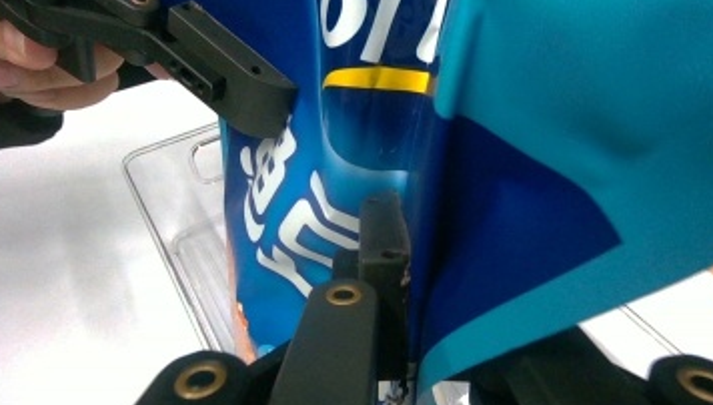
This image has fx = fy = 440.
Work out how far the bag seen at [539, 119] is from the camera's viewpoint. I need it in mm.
53
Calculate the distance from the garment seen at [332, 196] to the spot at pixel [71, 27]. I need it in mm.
no garment visible
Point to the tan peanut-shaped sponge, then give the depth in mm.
not in this picture
